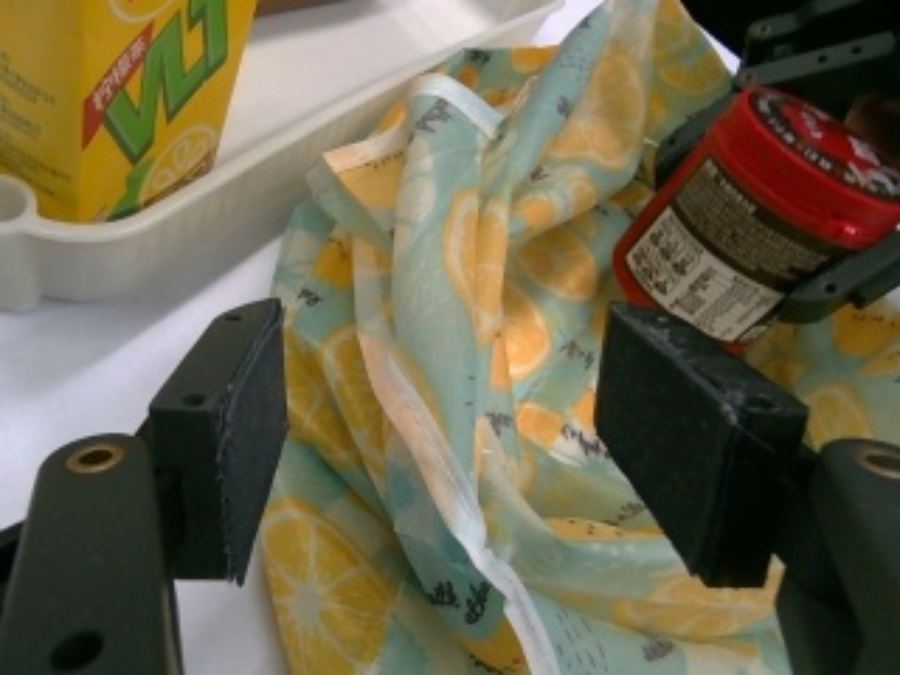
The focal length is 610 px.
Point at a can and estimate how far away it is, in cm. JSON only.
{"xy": [783, 195], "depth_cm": 18.6}
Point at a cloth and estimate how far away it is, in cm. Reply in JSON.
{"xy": [471, 555], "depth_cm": 11.0}
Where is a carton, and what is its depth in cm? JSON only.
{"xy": [85, 82], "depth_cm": 11.9}
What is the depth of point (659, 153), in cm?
23.8
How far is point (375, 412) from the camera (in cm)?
15.4
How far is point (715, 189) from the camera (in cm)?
20.0
